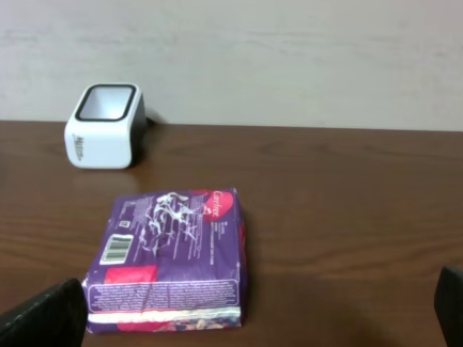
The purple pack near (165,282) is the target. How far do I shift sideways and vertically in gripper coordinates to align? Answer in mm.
Left 63 mm, down 96 mm
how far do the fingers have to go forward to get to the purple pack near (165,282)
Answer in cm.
11.8 cm
